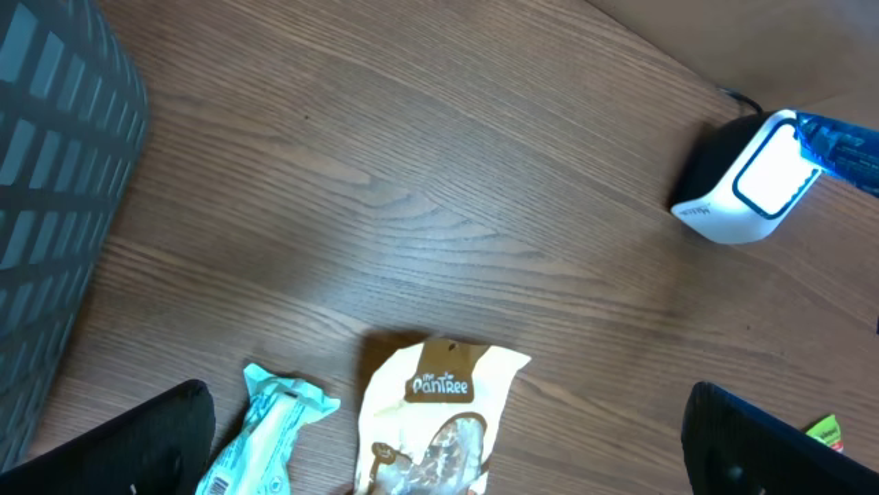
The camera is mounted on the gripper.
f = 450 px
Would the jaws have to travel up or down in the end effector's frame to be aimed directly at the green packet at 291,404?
You'd move down.
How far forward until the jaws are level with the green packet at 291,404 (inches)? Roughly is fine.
7 in in the pointing direction.
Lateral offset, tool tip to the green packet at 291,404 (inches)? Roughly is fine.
About 5 in to the left, I think.
